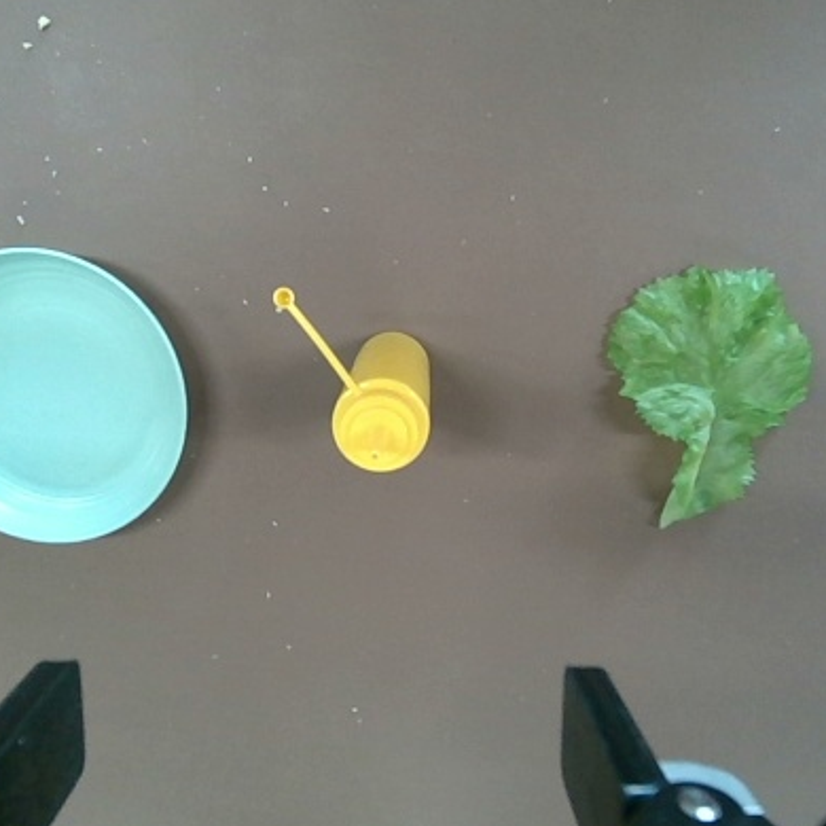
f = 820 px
Seen from the camera, which direction should I sweep my arm to get from the green lettuce leaf over to the yellow squeeze bottle @ x=382, y=416: right or left?
Left.
Which way do you tap the green lettuce leaf, left or right in this view, to close the gap between it and the yellow squeeze bottle @ x=382, y=416?
Left.
